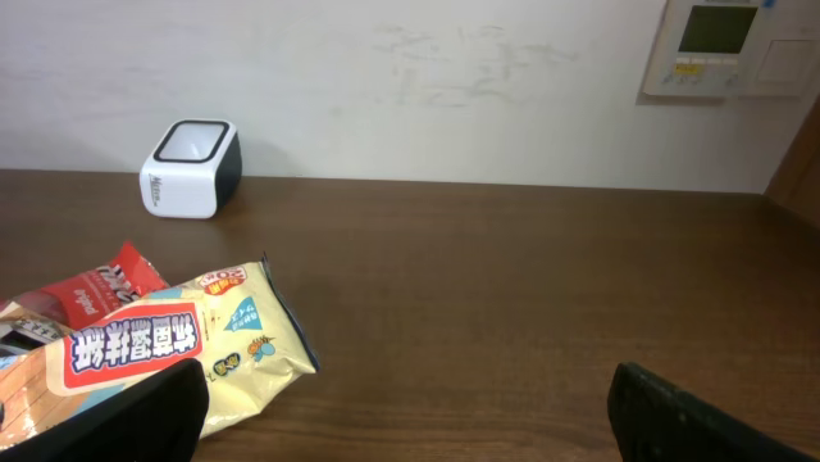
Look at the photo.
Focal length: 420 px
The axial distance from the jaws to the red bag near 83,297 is 194mm.
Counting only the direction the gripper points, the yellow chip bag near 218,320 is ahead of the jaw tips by 166mm.
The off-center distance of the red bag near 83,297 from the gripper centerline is 250mm left.
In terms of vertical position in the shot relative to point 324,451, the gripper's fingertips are further up.
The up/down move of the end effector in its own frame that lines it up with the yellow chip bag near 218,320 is 108mm down.
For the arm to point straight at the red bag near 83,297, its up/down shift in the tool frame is 108mm down.
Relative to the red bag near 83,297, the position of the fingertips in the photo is lower.
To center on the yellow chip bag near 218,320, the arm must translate left.
